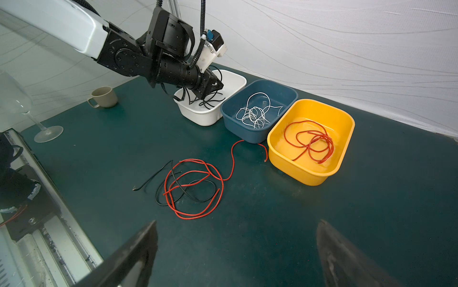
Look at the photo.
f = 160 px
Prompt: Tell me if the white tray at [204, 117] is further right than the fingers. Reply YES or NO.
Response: NO

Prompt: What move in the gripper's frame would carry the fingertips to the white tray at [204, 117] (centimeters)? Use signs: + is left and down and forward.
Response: 9, 7, 39

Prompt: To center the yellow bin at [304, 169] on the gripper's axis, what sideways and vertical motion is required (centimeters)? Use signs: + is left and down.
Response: -14, 11

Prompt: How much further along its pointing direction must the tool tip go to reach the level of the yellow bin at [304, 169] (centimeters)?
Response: 20

